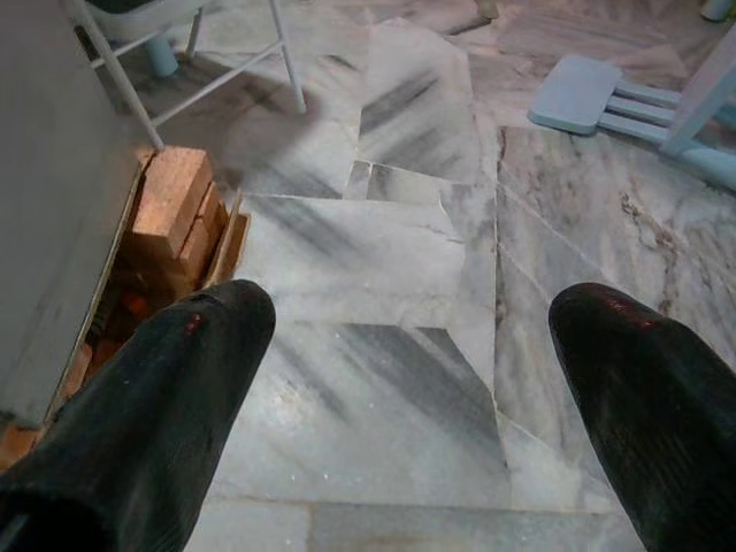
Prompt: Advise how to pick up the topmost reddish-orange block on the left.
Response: grip its sides firmly and lift slowly

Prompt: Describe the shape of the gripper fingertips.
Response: rounded and tapered

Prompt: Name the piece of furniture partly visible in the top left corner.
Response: a metal-legged chair

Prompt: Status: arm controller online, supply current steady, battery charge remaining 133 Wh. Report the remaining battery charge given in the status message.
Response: The remaining battery charge is 133 Wh.

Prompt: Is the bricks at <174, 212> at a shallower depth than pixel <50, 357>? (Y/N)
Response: N.

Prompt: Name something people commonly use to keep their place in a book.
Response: a bookmark

